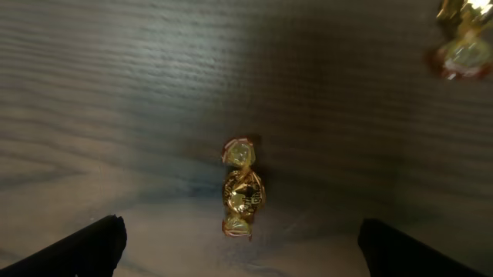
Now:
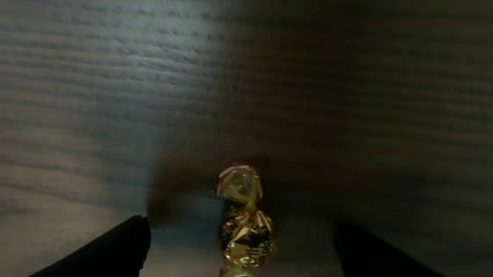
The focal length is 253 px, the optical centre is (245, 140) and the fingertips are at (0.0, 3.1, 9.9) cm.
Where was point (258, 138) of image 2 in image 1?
[254, 120]
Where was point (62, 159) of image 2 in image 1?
[108, 132]
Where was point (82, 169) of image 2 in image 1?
[121, 140]
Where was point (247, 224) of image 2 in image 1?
[244, 180]
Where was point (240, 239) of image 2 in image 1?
[239, 190]
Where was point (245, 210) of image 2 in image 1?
[243, 171]
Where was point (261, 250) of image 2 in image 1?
[253, 199]
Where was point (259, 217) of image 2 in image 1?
[252, 176]
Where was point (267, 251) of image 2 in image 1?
[257, 200]
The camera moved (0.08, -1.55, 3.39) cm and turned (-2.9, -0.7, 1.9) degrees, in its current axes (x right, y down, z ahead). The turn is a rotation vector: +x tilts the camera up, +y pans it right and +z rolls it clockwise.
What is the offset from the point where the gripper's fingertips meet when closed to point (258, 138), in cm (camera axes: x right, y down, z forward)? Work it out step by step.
In image 1: (254, 120)
Lens distortion: small
With the camera's turn undone = (254, 120) rotated by (2.9, 0.7, -1.9) degrees = (256, 107)
Disparity in y = 107 − 138 = -31 px
Pixels from centre = 107 − 140 = -33 px
Depth = (focal length × move down − pixels from centre × move ahead) ÷ disparity = (253 × (-1.55) − (-33) × 3.39) ÷ (-31) = (-392.15 − (-111.87)) ÷ (-31) = -280.28 ÷ (-31) = 9.0 cm
Right of the camera = (x − centre x) × depth ÷ focal length = (258 − 245) × 9.0 ÷ 253 = 0.5 cm
Down from the camera = (y − centre y) × depth ÷ focal length = (138 − 140) × 9.0 ÷ 253 = -0.1 cm
From the fingertips = (right, down, depth) − fingertips = (0.5, -0.1, 9.0) − (0.0, 3.1, 9.9) = (0.5, -3.2, -0.9) cm
Is that point where the fingertips would close? no
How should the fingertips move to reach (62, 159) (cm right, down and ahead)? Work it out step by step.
In image 1: (108, 132)
Lens distortion: small
With the camera's turn undone = (108, 132) rotated by (2.9, 0.7, -1.9) degrees = (111, 124)
Disparity in x = 111 − 62 = 49 px
Pixels from centre = 111 − 245 = -134 px
Depth = (focal length × move right − pixels from centre × move ahead) ÷ disparity = (253 × 0.08 − (-134) × 3.39) ÷ 49 = (20.24 − (-454.26)) ÷ 49 = 474.5 ÷ 49 = 9.7 cm
Right of the camera = (x − centre x) × depth ÷ focal length = (62 − 245) × 9.7 ÷ 253 = -7.0 cm
Down from the camera = (y − centre y) × depth ÷ focal length = (159 − 140) × 9.7 ÷ 253 = 0.7 cm
From the fingertips = (right, down, depth) − fingertips = (-7.0, 0.7, 9.7) − (0.0, 3.1, 9.9) = (-7.0, -2.4, -0.2) cm
Is that point where the fingertips would close? no
